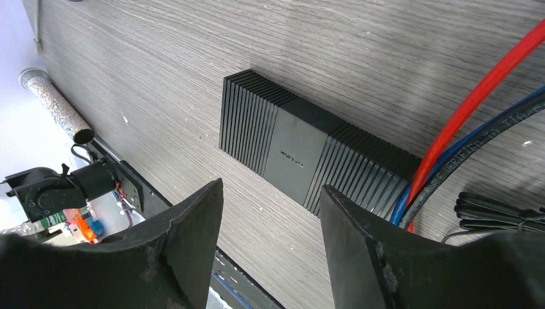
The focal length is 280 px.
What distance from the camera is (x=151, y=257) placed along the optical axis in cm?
6.5

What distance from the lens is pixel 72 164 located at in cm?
78.4

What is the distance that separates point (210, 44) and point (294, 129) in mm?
116

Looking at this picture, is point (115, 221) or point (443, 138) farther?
point (115, 221)

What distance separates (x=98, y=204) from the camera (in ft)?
2.507

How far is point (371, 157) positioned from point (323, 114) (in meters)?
0.044

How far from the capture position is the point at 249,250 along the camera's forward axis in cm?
33.4

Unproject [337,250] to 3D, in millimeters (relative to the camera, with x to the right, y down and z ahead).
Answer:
(24, 35, 103)

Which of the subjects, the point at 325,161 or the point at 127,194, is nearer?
the point at 325,161

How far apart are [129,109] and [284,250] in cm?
28.9

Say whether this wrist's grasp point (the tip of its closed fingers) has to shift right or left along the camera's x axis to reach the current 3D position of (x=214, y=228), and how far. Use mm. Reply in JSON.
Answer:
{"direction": "left", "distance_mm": 24}

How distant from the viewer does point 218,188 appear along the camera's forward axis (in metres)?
0.137

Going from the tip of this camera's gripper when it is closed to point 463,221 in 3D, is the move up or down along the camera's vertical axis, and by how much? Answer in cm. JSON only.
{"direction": "down", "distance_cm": 1.9}

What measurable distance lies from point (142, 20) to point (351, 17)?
230 millimetres

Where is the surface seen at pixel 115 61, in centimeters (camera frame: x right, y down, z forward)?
(-20.8, -12.3, 36.0)

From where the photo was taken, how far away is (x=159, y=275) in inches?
2.77

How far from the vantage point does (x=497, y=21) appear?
0.117m

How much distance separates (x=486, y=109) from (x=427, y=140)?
31mm

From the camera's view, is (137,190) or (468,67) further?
(137,190)

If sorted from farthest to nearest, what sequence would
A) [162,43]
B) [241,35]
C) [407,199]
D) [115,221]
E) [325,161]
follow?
1. [115,221]
2. [162,43]
3. [241,35]
4. [325,161]
5. [407,199]

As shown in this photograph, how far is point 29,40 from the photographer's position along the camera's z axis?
0.573 m

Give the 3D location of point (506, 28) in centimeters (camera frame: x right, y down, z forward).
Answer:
(9.8, -5.4, 11.6)

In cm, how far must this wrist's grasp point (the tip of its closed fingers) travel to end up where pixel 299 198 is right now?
5.9

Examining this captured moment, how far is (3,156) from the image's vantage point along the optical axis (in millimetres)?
651

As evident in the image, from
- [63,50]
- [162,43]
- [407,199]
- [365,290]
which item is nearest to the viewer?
[365,290]

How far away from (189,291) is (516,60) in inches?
5.84

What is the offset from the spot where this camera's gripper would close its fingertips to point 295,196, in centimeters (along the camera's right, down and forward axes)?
(1.9, 1.3, 5.3)
